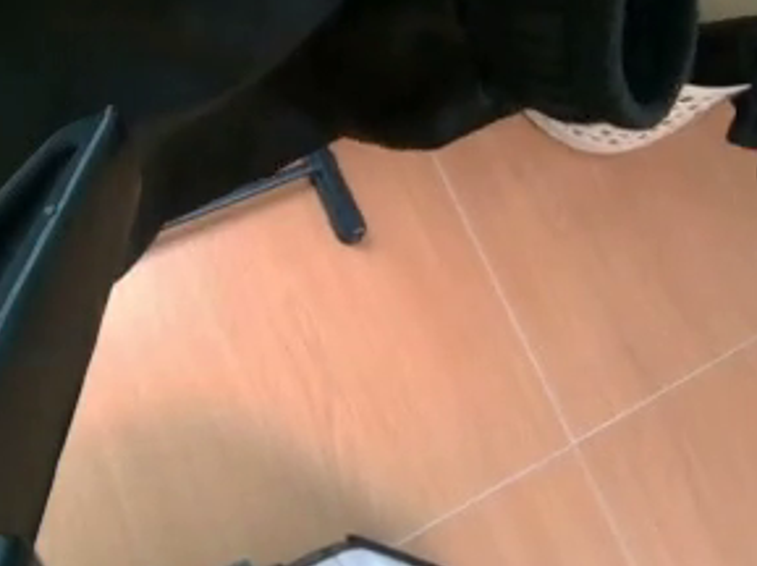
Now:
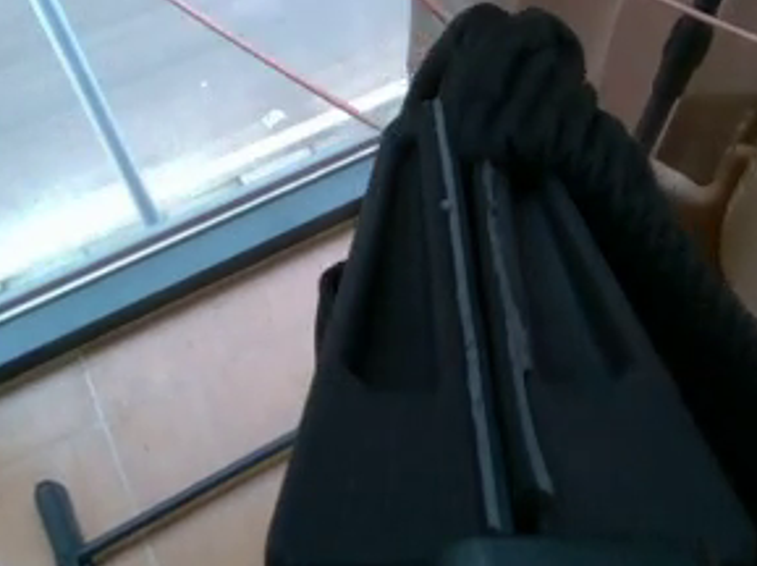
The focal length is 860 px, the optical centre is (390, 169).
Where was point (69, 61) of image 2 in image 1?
out of view
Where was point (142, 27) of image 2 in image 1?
out of view
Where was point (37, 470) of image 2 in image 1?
out of view
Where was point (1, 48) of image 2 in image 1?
out of view
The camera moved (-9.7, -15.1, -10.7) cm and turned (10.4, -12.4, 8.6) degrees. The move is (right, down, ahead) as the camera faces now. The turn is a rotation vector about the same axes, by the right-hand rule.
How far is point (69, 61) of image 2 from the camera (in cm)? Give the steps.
Match in image 1: out of view, so can't triangulate
Estimated depth: about 111.2 cm
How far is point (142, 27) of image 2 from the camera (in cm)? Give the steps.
Match in image 1: out of view, so can't triangulate
Estimated depth: about 112.4 cm
